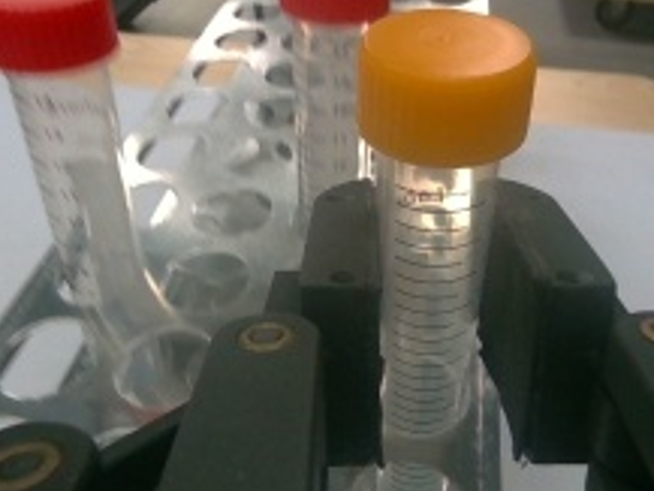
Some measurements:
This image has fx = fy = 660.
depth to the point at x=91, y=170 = 4.9 inches
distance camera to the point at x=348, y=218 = 3.6 inches
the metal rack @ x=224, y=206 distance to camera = 6.5 inches
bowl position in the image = no bowl visible
